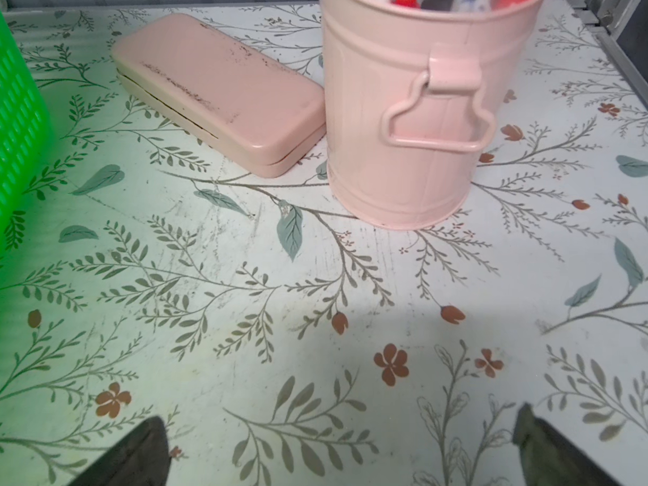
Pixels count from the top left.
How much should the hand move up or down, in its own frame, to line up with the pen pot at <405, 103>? Up by 2.7in
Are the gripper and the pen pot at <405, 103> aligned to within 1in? No
